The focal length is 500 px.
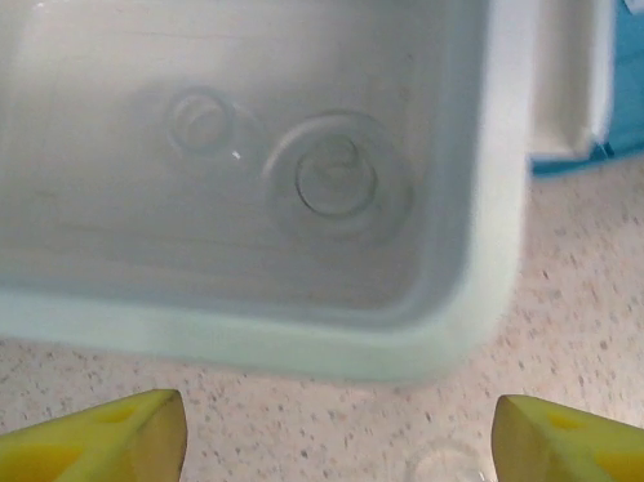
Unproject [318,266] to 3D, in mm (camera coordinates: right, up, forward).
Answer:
(-2, -15, 299)

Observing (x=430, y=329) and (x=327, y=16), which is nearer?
(x=430, y=329)

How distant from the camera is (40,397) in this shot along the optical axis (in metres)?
0.31

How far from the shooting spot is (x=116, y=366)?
307 millimetres

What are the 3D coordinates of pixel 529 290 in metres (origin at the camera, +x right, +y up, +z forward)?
(0.118, -0.028, 0.282)

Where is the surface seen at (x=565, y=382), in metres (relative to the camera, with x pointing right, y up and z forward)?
(0.134, -0.078, 0.272)

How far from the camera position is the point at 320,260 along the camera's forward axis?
299 millimetres

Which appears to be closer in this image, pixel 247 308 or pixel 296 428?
pixel 247 308

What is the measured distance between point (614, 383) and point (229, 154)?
0.26 metres

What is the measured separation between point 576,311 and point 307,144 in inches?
6.88

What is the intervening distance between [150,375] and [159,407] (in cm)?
24.0

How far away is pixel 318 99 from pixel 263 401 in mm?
185

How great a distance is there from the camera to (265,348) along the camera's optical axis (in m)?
0.13

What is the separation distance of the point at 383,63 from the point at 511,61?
0.19 m

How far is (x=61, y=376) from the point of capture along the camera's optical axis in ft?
1.02

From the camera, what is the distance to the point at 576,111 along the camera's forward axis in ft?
0.45

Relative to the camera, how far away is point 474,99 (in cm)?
13.3

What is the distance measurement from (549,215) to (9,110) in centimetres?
35.6

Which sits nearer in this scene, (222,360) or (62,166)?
(222,360)

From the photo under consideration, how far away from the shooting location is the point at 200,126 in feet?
0.96

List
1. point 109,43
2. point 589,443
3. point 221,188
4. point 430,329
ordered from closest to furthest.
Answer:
1. point 589,443
2. point 430,329
3. point 221,188
4. point 109,43

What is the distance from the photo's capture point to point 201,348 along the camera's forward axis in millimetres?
128

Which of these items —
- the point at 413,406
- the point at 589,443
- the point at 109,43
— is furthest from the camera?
the point at 109,43
